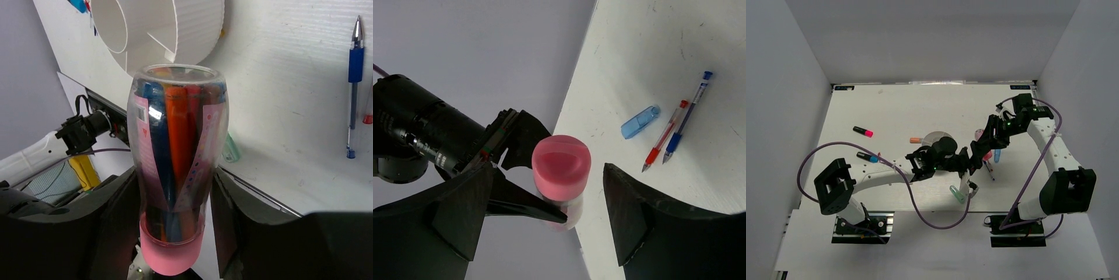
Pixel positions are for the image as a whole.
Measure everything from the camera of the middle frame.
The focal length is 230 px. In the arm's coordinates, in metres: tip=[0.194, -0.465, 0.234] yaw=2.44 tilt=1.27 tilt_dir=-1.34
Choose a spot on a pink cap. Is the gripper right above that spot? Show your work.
Pink cap: pixel (561, 165)
Going straight down, the gripper lands at: (552, 167)
Offset right in the image ≈ 0.001 m
Offset up in the image ≈ 0.001 m
Image right, in the arm's axes = (cos(yaw), sin(yaw)) = (cos(2.44), sin(2.44)) = (-0.764, 0.645)
Image up, in the arm's axes = (-sin(yaw), cos(yaw)) = (-0.645, -0.764)
Move = offset right * image right + offset up * image up = 0.001 * (-0.764, 0.645) + 0.001 * (-0.645, -0.764) = (-0.001, 0.000) m
Target = tip + move = (0.194, -0.465) + (-0.001, 0.000) = (0.193, -0.465) m
Length of the move = sqrt((-0.001)^2 + 0.000^2) = 0.001 m
Lined up (within 0.02 m)? 0.001 < 0.02, so yes
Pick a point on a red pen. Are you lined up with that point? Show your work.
Red pen: pixel (666, 133)
Going straight down, the gripper lands at: (552, 167)
Offset right in the image ≈ -0.109 m (as if seen from straight overhead; perspective puts the point's pixel right of the landing spot)
Offset up in the image ≈ -0.020 m (as if seen from straight overhead; perspective puts the point's pixel above the landing spot)
Image right, in the arm's axes = (cos(yaw), sin(yaw)) = (cos(2.44), sin(2.44)) = (-0.764, 0.645)
Image up, in the arm's axes = (-sin(yaw), cos(yaw)) = (-0.645, -0.764)
Move = offset right * image right + offset up * image up = -0.109 * (-0.764, 0.645) + (-0.020) * (-0.645, -0.764) = (0.096, -0.055) m
Target = tip + move = (0.194, -0.465) + (0.096, -0.055) = (0.290, -0.520) m
Length of the move = sqrt(0.096^2 + (-0.055)^2) = 0.111 m
Lined up (within 0.02 m)? 0.111 >= 0.02, so no
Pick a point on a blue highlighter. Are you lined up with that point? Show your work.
Blue highlighter: pixel (639, 120)
Going straight down, the gripper lands at: (552, 167)
Offset right in the image ≈ -0.156 m (as if seen from straight overhead; perspective puts the point's pixel right of the landing spot)
Offset up in the image ≈ -0.010 m (as if seen from straight overhead; perspective puts the point's pixel above the landing spot)
Image right, in the arm's axes = (cos(yaw), sin(yaw)) = (cos(2.44), sin(2.44)) = (-0.764, 0.645)
Image up, in the arm's axes = (-sin(yaw), cos(yaw)) = (-0.645, -0.764)
Move = offset right * image right + offset up * image up = -0.156 * (-0.764, 0.645) + (-0.010) * (-0.645, -0.764) = (0.126, -0.093) m
Target = tip + move = (0.194, -0.465) + (0.126, -0.093) = (0.320, -0.558) m
Length of the move = sqrt(0.126^2 + (-0.093)^2) = 0.157 m
Lined up (within 0.02 m)? 0.157 >= 0.02, so no
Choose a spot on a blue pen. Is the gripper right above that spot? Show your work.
Blue pen: pixel (687, 116)
Going straight down, the gripper lands at: (552, 167)
Offset right in the image ≈ -0.078 m (as if seen from straight overhead; perspective puts the point's pixel right of the landing spot)
Offset up in the image ≈ 0.009 m
Image right, in the arm's axes = (cos(yaw), sin(yaw)) = (cos(2.44), sin(2.44)) = (-0.764, 0.645)
Image up, in the arm's axes = (-sin(yaw), cos(yaw)) = (-0.645, -0.764)
Move = offset right * image right + offset up * image up = -0.078 * (-0.764, 0.645) + 0.009 * (-0.645, -0.764) = (0.054, -0.057) m
Target = tip + move = (0.194, -0.465) + (0.054, -0.057) = (0.248, -0.522) m
Length of the move = sqrt(0.054^2 + (-0.057)^2) = 0.079 m
Lined up (within 0.02 m)? 0.079 >= 0.02, so no
